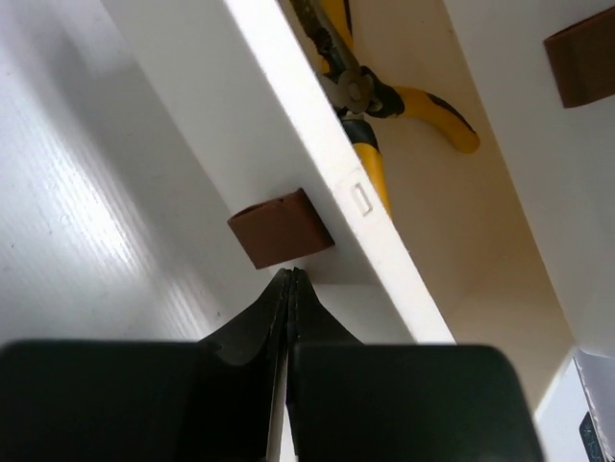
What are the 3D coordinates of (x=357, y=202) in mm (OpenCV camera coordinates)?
(15, -10, 111)

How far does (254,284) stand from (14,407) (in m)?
0.22

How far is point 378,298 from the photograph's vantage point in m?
0.12

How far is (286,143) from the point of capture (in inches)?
4.20

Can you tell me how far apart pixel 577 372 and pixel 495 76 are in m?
0.51

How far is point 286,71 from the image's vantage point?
3.92 inches

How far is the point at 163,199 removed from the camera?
0.22 metres

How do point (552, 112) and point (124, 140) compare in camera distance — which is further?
point (124, 140)

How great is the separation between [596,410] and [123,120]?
657 mm

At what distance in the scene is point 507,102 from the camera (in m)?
0.14

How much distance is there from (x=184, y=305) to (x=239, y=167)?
0.12 metres

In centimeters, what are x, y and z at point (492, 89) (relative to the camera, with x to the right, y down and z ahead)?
(6.9, -5.5, 13.9)

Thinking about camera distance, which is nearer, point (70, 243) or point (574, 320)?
point (574, 320)

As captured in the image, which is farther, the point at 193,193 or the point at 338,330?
the point at 193,193

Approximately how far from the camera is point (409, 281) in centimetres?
12.0

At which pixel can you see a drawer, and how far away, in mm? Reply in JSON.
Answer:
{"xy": [241, 96], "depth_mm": 109}

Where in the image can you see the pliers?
(357, 91)

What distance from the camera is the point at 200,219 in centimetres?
23.0

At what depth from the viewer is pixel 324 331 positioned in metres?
0.09
